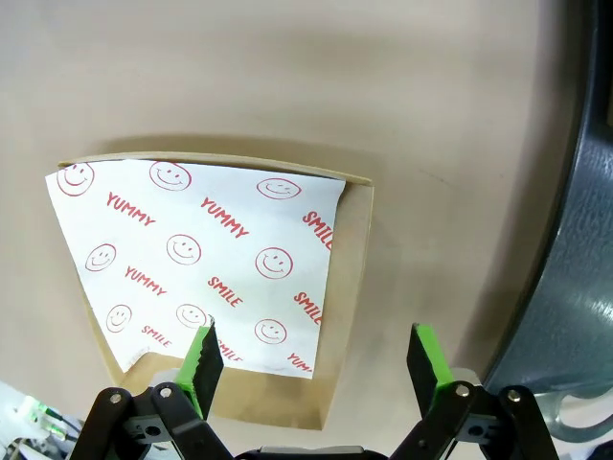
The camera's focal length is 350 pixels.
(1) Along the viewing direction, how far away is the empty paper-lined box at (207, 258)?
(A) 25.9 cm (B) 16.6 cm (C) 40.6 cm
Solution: B
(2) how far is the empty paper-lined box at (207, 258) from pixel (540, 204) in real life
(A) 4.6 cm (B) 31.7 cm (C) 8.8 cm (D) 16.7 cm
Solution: D
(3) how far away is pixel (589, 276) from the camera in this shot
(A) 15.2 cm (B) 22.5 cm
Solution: A
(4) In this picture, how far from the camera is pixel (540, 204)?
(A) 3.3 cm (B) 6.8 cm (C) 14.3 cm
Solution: C
